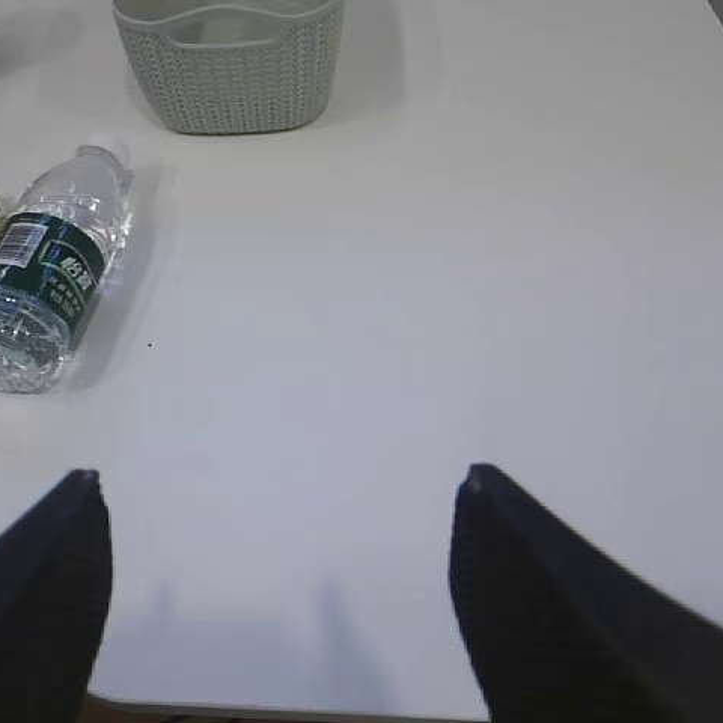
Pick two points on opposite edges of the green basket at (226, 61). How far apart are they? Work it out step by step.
True span ~ 13.8 cm
Edges: (130, 67), (335, 67)
Span in the image = 335 - 130 = 205 px
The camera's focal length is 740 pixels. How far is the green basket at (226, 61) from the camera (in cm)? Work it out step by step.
Depth = focal length * true span / span in the image = 740 * 13.8 / 205 = 49.8 cm
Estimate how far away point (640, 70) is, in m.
0.55
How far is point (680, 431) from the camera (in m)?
0.36
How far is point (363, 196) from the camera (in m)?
0.48
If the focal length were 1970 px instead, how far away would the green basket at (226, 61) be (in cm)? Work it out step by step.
Depth = focal length * true span / span in the image = 1970 * 13.8 / 205 = 132.6 cm
